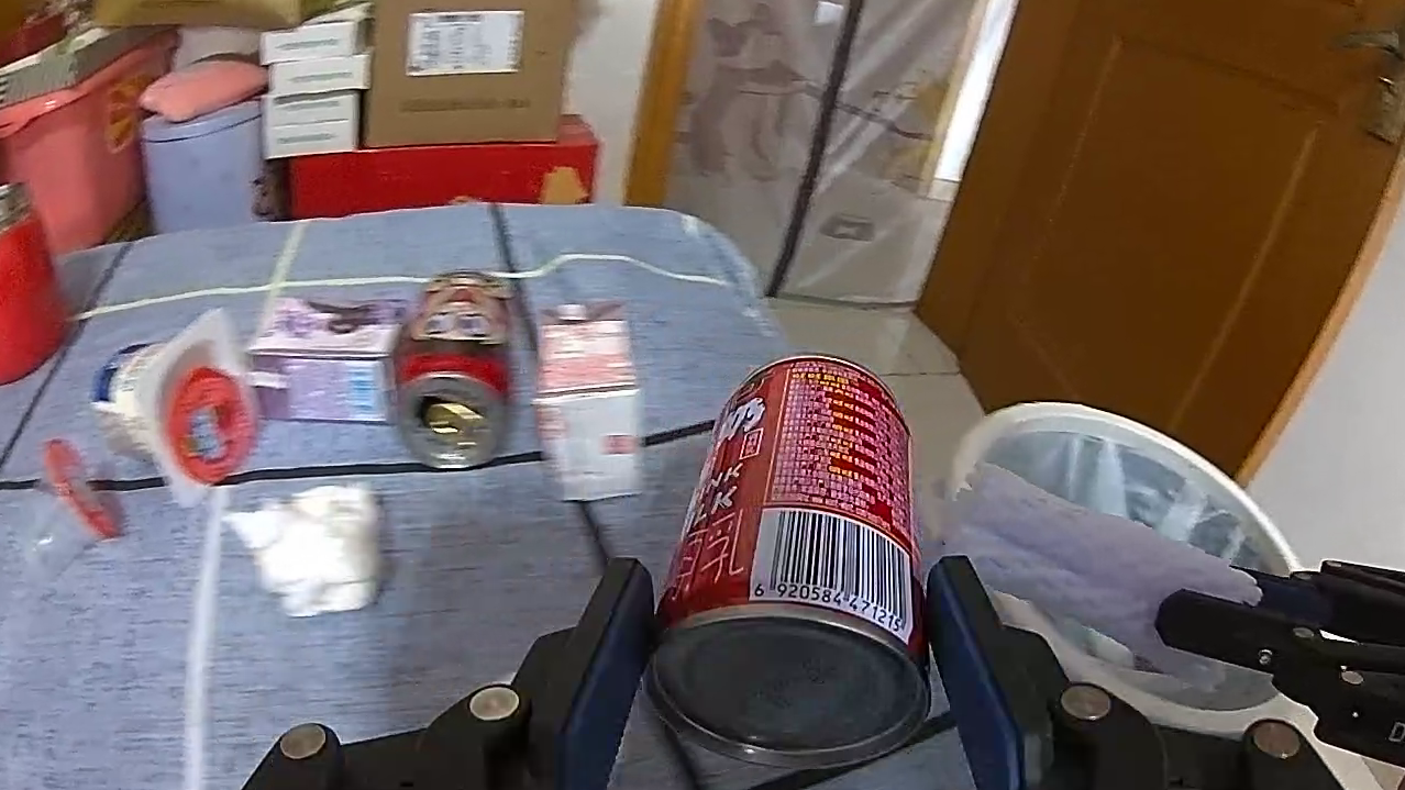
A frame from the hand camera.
What's the distance from my viewpoint to the crumpled tissue near (318,549), in cm?
16.7
Test: the red drink can near (806,526) width greater than 2 cm? Yes or no?
Yes
Report the depth value at the bin near (1130,427). Use cm.
41.3
What's the 3D distance the wooden door near (1240,65) to the bin near (1130,427), in cm?
71.0
